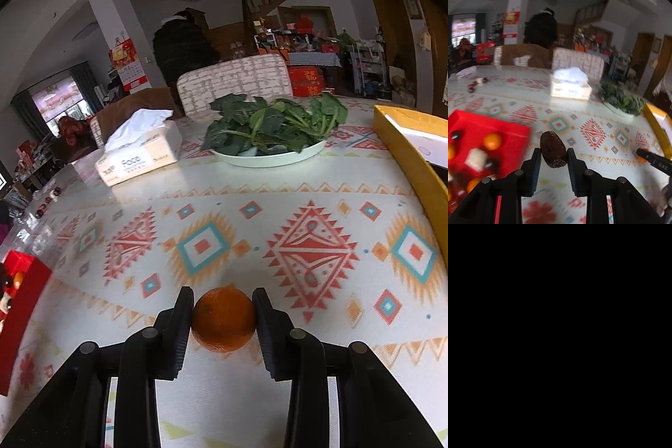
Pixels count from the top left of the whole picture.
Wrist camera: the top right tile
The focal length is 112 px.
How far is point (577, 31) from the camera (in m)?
2.077
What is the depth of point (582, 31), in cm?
207.3
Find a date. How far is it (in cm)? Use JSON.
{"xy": [553, 152], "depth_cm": 10.9}
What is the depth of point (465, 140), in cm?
19.7
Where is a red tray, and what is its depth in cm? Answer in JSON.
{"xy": [481, 123], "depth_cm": 23.2}
